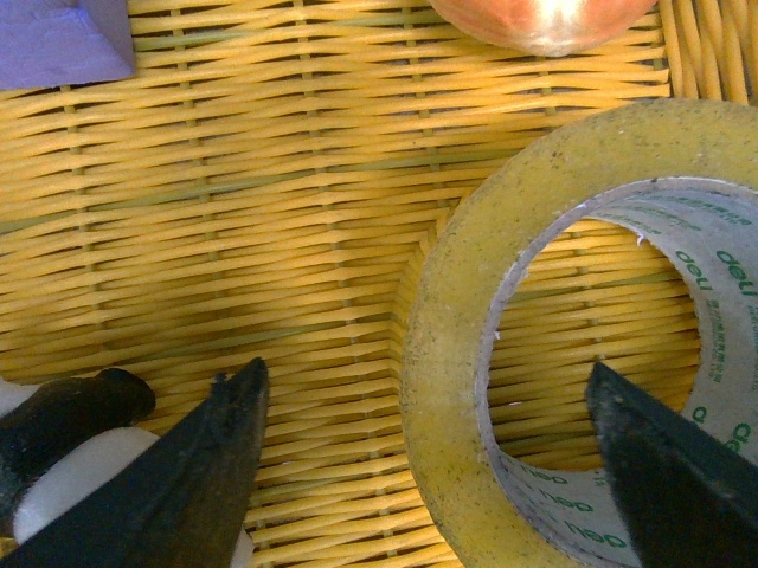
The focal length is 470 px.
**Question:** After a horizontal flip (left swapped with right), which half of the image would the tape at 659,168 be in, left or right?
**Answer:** Left

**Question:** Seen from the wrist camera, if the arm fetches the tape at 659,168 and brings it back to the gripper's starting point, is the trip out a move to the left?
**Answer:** No

